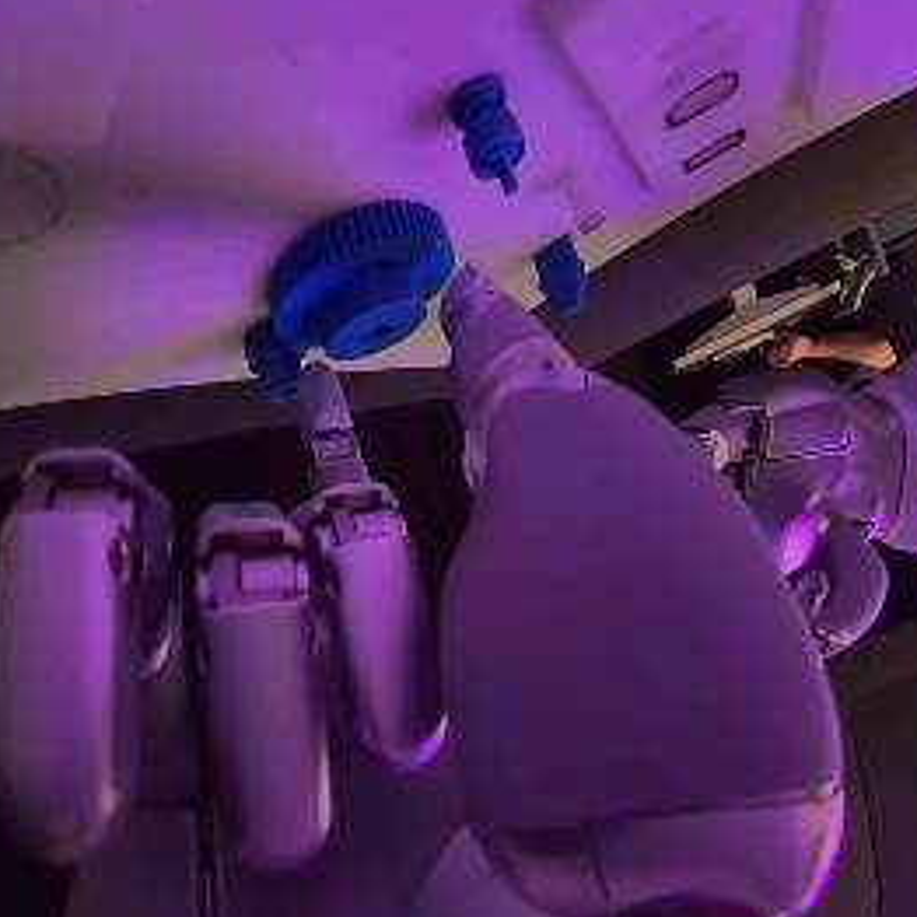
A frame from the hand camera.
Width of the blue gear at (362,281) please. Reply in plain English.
Close to 5.6 cm.
